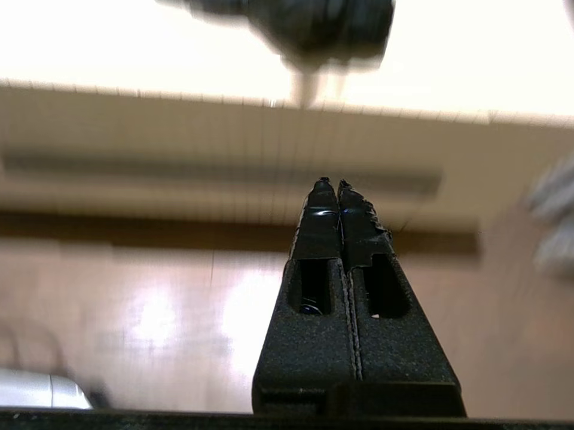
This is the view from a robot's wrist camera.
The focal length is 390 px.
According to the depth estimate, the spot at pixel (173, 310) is 712 millimeters from the camera.
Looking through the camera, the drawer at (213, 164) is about 515 millimeters away.
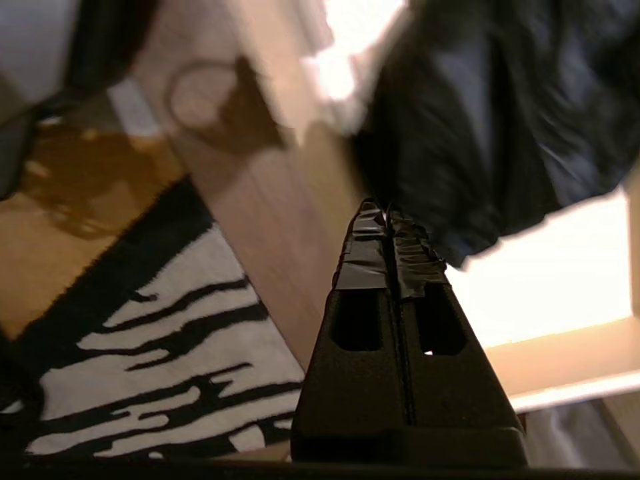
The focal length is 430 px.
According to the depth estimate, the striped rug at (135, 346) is 800 millimeters from the camera.
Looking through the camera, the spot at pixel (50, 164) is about 642 millimeters away.
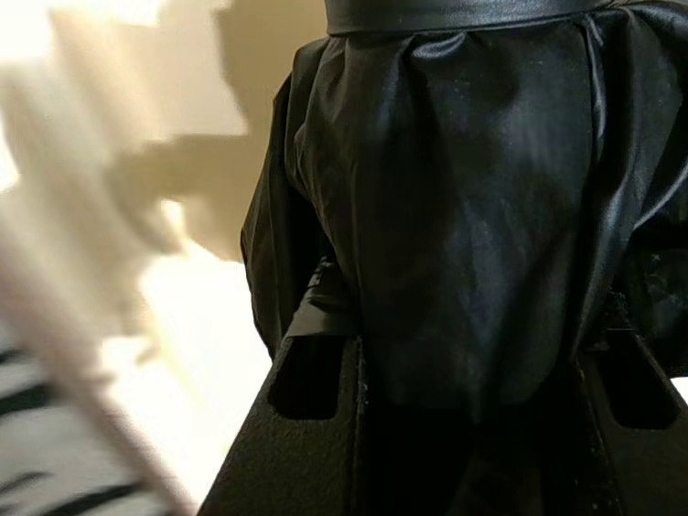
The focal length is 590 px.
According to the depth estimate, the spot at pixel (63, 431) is 739 millimeters from the camera.
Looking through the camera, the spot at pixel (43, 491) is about 770 millimeters away.
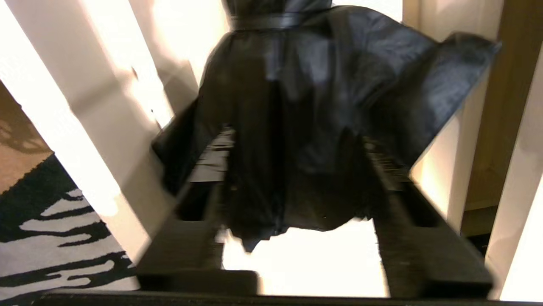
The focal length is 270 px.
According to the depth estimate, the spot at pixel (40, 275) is 768 millimeters from the camera.
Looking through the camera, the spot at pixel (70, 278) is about 773 millimeters away.
